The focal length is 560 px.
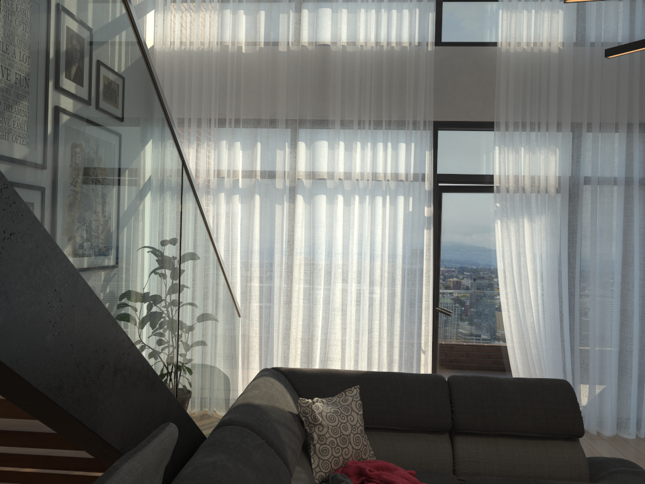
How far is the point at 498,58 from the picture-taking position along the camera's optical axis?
4.51 metres

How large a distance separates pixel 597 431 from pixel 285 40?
13.1 ft

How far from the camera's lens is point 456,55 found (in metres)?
4.60

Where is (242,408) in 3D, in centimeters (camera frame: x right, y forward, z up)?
(-33, 233, -69)

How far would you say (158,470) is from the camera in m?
1.38

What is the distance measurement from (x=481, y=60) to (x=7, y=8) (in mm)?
4159

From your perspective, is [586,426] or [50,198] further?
[586,426]

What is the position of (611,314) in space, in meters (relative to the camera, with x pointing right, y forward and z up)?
(2.26, 4.37, -0.56)

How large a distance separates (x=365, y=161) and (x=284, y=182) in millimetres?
700

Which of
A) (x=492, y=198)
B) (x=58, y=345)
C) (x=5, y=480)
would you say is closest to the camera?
(x=58, y=345)

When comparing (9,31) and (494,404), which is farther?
(494,404)

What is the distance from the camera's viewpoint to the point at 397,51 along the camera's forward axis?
14.7 ft

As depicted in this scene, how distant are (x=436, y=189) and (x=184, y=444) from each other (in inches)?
127

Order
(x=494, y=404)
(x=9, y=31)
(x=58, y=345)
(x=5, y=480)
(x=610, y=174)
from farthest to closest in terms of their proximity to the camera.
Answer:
(x=610, y=174), (x=494, y=404), (x=5, y=480), (x=58, y=345), (x=9, y=31)

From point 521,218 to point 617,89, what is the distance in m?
1.27

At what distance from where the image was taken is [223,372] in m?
2.76

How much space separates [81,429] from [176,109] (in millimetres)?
3661

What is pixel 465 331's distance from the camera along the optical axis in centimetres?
487

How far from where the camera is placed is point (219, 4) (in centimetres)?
454

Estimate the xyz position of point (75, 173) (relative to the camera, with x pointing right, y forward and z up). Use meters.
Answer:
(-0.57, 1.30, 0.16)

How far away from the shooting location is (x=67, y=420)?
125cm

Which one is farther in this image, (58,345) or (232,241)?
(232,241)

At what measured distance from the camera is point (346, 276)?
4475 millimetres
